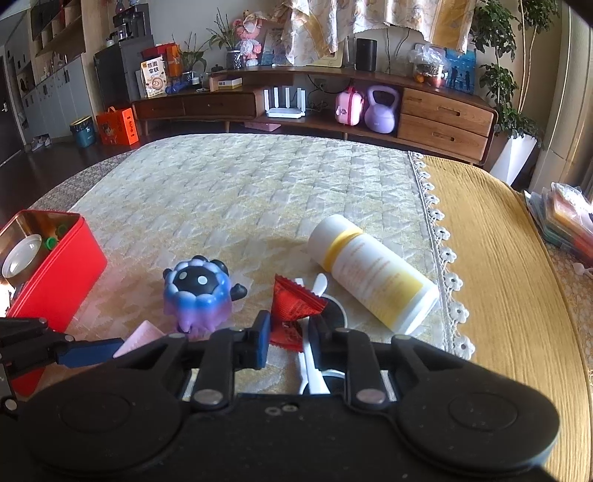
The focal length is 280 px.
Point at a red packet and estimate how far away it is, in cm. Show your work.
Pixel: (293, 301)
Opposite edges: (272, 343), (302, 287)
Size in pixels = sqrt((302 - 272)^2 + (343 - 287)^2) = 64 px
True size: about 3.4 cm
Depth = focal length * true size / size in pixels = 280 * 3.4 / 64 = 14.9 cm
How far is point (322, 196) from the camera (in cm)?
32.2
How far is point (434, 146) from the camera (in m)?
1.238
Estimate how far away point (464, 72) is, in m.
1.106
